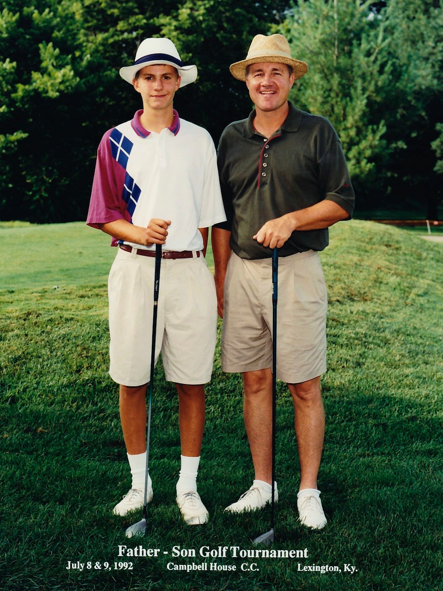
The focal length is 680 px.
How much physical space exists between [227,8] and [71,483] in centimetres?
2172

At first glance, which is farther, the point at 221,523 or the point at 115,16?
the point at 115,16

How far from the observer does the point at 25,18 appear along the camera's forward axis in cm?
2022

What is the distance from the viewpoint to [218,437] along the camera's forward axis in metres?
4.59

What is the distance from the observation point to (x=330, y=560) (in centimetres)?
288

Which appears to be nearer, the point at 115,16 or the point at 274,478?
the point at 274,478

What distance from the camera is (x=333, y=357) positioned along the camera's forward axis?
21.0ft

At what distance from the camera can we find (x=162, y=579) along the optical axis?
2748 millimetres

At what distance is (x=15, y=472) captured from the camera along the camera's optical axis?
3779 millimetres

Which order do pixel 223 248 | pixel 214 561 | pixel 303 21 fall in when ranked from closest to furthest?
pixel 214 561, pixel 223 248, pixel 303 21

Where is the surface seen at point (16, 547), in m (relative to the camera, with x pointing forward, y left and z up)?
(2.95, 0.89, -1.10)

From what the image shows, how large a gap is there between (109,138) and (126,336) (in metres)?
0.92

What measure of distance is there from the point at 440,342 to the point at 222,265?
15.9 ft

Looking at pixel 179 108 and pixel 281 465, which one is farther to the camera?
pixel 179 108

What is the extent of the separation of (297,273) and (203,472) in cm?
138

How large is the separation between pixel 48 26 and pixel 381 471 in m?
19.6

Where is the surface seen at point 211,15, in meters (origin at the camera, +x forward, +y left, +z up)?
(22.17, 0.34, 9.19)

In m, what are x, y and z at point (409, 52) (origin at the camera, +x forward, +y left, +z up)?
(27.23, -7.59, 9.81)

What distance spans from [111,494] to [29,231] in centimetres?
977

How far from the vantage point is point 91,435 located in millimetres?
4477

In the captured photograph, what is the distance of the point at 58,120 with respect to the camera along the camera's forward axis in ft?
67.5

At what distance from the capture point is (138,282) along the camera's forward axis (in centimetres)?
313

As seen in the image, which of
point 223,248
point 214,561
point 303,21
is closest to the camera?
point 214,561
